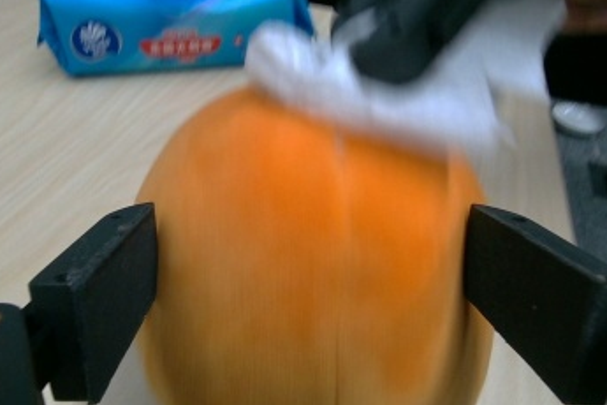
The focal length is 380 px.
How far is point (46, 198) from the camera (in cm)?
21.4
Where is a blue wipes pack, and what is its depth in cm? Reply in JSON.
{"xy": [117, 29], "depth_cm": 27.3}
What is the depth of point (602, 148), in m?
1.204
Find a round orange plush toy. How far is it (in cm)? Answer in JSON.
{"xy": [314, 316], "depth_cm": 8.6}
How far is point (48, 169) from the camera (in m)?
0.230
